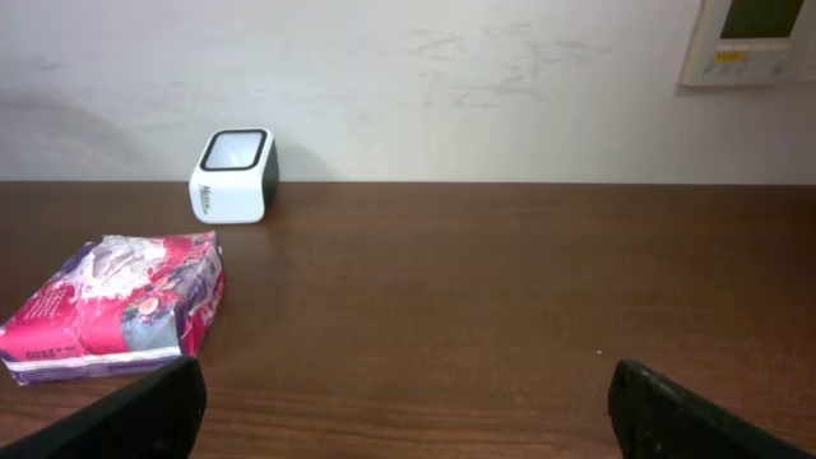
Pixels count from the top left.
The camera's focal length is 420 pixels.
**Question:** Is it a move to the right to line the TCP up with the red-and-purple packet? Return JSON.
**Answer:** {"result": false}

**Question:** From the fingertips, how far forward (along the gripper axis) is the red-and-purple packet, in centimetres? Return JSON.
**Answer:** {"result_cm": 16}

